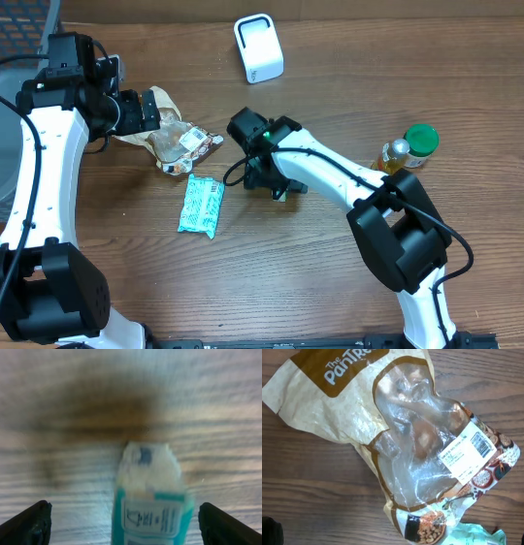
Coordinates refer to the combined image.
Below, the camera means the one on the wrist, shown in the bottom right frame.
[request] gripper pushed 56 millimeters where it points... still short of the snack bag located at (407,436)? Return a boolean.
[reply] True
